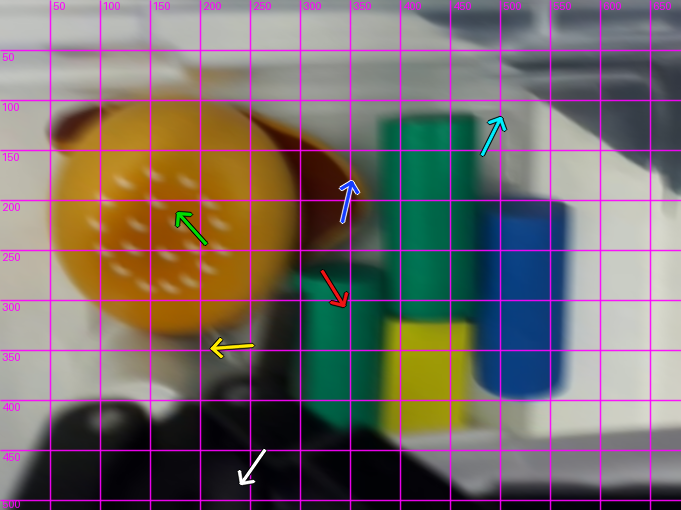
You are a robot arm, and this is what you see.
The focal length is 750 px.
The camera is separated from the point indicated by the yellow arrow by 23.2 cm.
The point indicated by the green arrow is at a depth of 20.0 cm.
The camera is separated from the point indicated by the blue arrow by 22.2 cm.
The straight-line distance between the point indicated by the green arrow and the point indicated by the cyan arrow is 11.0 cm.
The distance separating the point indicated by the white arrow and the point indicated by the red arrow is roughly 11.3 cm.
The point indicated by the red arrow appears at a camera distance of 22.5 cm.
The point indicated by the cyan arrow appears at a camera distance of 24.2 cm.
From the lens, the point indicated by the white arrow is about 11.5 cm away.
